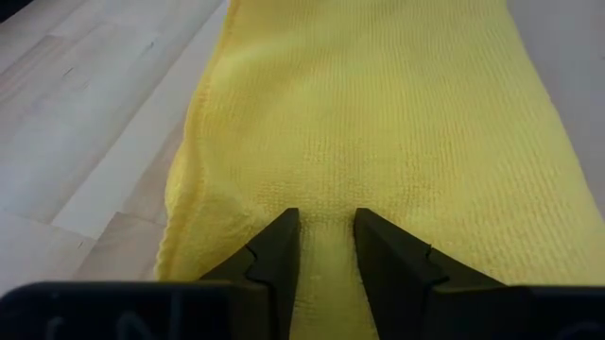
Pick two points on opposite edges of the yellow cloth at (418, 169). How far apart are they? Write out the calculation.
Actual size ≈ 16.2 cm
Edge pixels: (171, 169), (579, 169)
Apparent size = 579 − 171 = 408 px
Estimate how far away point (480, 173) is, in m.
0.119
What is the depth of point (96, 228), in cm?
11.7
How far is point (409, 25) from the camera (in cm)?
16.6
